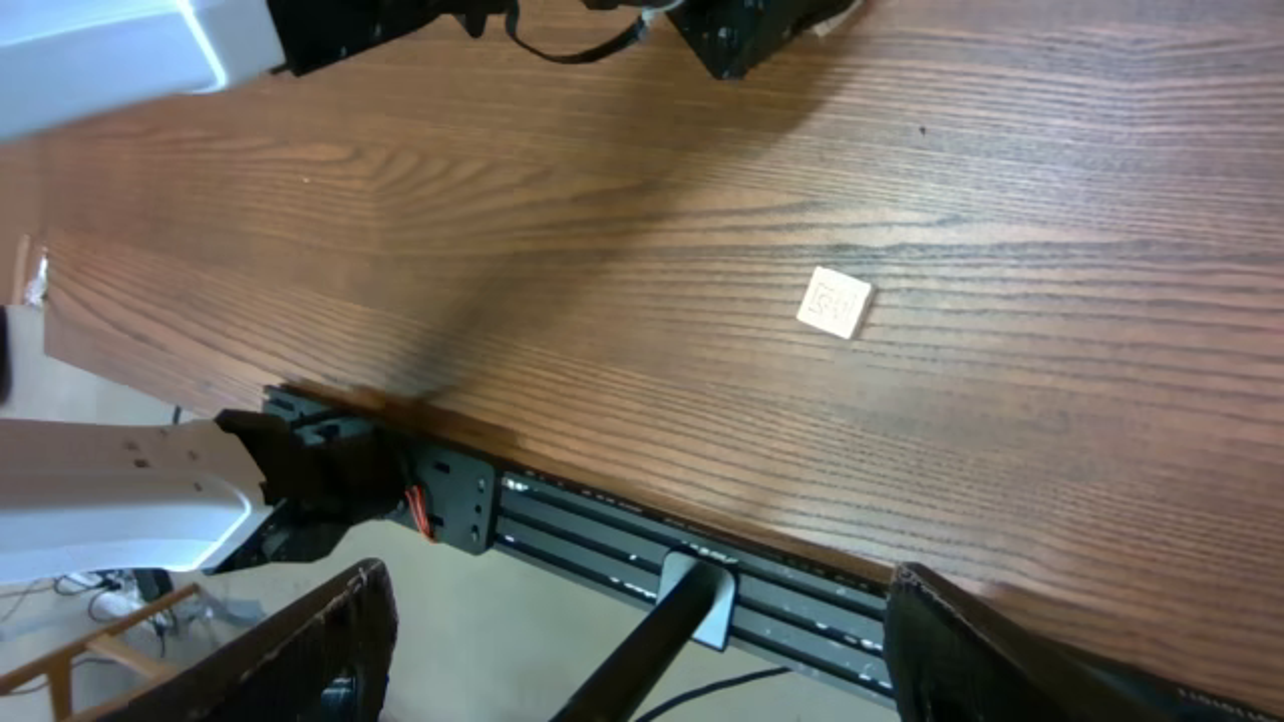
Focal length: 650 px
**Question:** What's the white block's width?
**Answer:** about 31 millimetres

